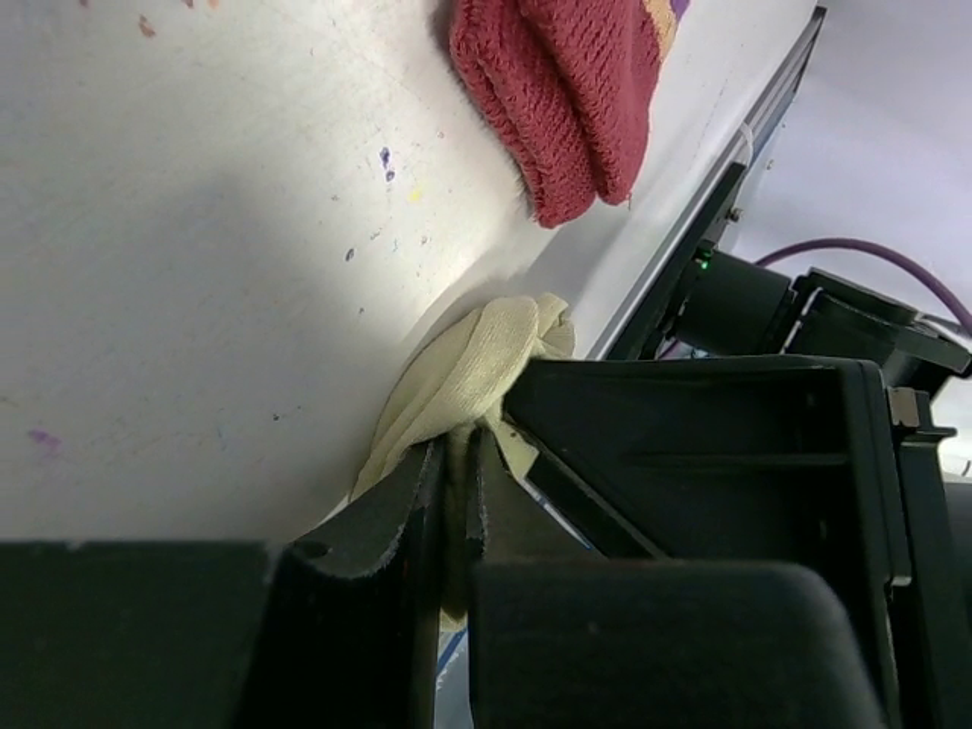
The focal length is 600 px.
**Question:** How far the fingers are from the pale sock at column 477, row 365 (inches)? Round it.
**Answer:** About 1 in straight-line.

